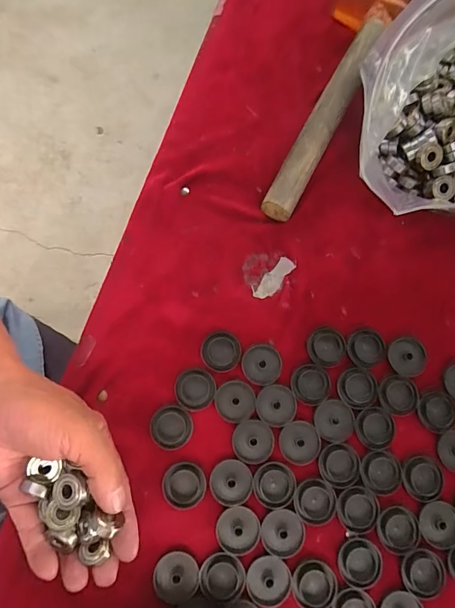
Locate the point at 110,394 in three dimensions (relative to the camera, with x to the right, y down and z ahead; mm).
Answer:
(-97, 74, 312)

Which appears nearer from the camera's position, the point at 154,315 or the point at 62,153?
the point at 154,315

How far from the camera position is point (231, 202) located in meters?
0.357

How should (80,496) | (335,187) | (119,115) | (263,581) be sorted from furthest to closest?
(119,115), (335,187), (263,581), (80,496)

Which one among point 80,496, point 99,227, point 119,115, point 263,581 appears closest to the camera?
point 80,496

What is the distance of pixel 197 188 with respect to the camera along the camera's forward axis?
0.357 metres

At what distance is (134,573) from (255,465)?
0.117 m

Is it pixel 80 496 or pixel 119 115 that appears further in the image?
pixel 119 115

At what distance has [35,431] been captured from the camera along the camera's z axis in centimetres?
22.9

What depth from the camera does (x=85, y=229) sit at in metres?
1.086

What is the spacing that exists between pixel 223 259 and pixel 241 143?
0.124 metres

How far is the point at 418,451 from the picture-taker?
306 millimetres

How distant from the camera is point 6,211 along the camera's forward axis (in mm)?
1111

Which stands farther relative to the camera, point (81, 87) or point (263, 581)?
point (81, 87)

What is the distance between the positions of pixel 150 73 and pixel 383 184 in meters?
1.149

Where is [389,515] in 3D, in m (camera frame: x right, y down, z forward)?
(0.126, 0.163, 0.293)

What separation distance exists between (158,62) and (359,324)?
121.3 cm

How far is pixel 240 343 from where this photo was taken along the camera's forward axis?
0.320 meters

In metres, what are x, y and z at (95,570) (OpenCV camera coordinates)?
(-0.087, 0.176, 0.250)

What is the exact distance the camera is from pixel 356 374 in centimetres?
31.9

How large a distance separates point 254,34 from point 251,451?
0.405 meters

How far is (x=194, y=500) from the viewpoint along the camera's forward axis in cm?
29.0

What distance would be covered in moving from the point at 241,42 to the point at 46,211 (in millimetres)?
910
